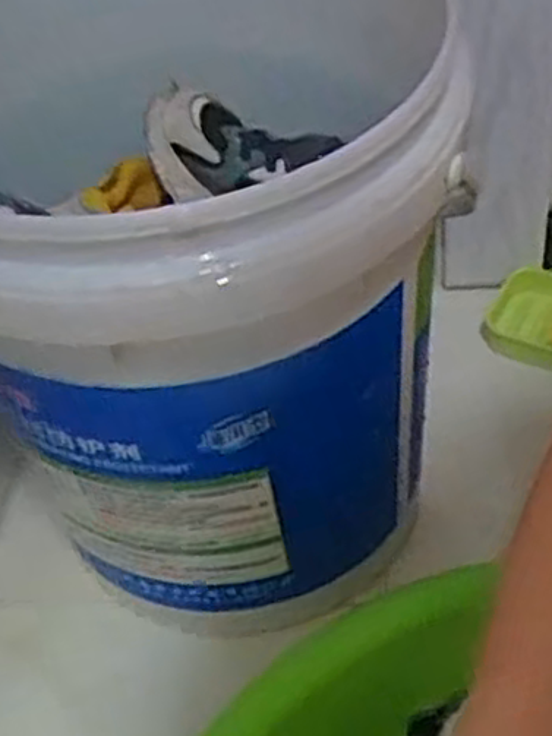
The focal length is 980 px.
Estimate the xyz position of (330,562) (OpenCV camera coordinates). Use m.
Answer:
(0.035, 0.125, 0.617)

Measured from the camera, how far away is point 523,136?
76.7 cm

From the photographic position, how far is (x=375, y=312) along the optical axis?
0.48 metres

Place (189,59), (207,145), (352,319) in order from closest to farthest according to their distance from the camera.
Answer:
1. (352,319)
2. (207,145)
3. (189,59)

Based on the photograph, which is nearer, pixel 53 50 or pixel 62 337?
pixel 62 337

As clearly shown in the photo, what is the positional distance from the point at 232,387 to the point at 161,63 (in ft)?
0.89

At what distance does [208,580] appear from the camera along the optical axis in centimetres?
59.5

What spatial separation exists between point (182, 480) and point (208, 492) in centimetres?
1.8

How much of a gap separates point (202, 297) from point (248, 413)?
0.316 ft

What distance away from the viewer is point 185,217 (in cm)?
38.6

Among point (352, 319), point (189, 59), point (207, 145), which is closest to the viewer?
point (352, 319)

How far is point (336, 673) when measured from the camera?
464 mm

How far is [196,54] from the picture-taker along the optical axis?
2.126ft

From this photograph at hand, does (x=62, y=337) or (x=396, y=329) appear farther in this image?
(x=396, y=329)

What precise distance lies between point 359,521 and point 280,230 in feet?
0.85

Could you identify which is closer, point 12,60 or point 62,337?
point 62,337

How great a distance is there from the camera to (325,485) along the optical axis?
0.56 meters

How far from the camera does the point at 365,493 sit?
23.27 inches

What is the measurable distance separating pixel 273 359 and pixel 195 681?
0.32m

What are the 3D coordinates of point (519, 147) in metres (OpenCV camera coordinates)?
(0.192, -0.172, 0.772)

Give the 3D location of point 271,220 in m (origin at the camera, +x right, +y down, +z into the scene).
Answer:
(-0.001, -0.057, 0.397)

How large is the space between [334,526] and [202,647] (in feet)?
0.50

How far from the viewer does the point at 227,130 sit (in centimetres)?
58.9
